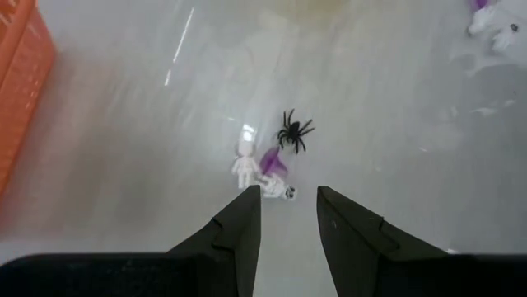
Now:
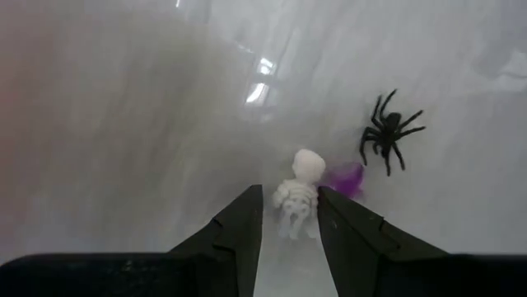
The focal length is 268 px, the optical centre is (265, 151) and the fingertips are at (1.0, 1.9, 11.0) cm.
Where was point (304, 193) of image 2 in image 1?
[247, 162]
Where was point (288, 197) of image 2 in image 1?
[239, 166]
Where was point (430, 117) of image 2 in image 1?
[317, 122]
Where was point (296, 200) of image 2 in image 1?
[243, 167]
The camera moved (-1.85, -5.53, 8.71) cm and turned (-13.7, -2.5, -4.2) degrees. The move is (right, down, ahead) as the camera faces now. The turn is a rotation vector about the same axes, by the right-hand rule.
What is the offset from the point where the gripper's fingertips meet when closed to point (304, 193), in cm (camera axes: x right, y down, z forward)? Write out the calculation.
Same point in image 1: (247, 162)
Lens distortion: small
With the camera's turn undone = (247, 162) rotated by (13.7, 2.5, 4.2) degrees = (260, 96)
Disparity in y = 96 - 193 = -97 px
Pixels from centre = 96 - 151 = -55 px
Depth = (focal length · move down - pixels from centre · move ahead) / disparity = (268 · (-5.53) - (-55) · 8.71) / (-97) = (-1482.04 - (-479.05)) / (-97) = -1002.99 / (-97) = 10.3 cm
Right of the camera = (x - centre x) · depth / focal length = (304 - 265) · 10.3 / 268 = 1.5 cm
Down from the camera = (y - centre y) · depth / focal length = (193 - 151) · 10.3 / 268 = 1.6 cm
From the fingertips = (right, down, depth) - fingertips = (1.5, 1.6, 10.3) - (1.0, 1.9, 11.0) = (0.5, -0.3, -0.7) cm
Is that point where the fingertips would close? yes
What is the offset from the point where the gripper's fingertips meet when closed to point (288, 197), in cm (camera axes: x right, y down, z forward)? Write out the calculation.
Same point in image 1: (239, 166)
Lens distortion: small
With the camera's turn undone = (239, 166) rotated by (13.7, 2.5, 4.2) degrees = (252, 100)
Disparity in y = 100 - 197 = -97 px
Pixels from centre = 100 - 151 = -51 px
Depth = (focal length · move down - pixels from centre · move ahead) / disparity = (268 · (-5.53) - (-51) · 8.71) / (-97) = (-1482.04 - (-444.21)) / (-97) = -1037.83 / (-97) = 10.7 cm
Right of the camera = (x - centre x) · depth / focal length = (288 - 265) · 10.7 / 268 = 0.9 cm
Down from the camera = (y - centre y) · depth / focal length = (197 - 151) · 10.7 / 268 = 1.8 cm
From the fingertips = (right, down, depth) - fingertips = (0.9, 1.8, 10.7) - (1.0, 1.9, 11.0) = (-0.1, -0.1, -0.3) cm
Is that point where the fingertips would close? yes
